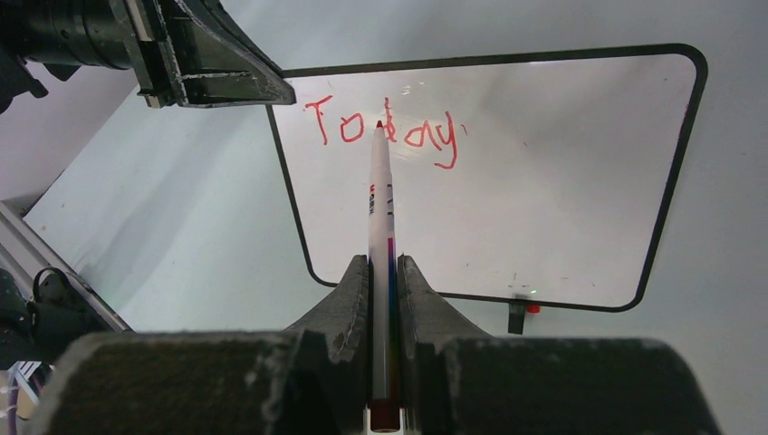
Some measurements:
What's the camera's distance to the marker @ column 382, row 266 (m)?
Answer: Looks like 0.128m.
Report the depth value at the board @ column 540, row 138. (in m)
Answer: Around 0.261m.
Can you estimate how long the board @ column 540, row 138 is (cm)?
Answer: Approximately 29.2cm.
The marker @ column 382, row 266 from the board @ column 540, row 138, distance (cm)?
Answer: It's about 18.4cm.
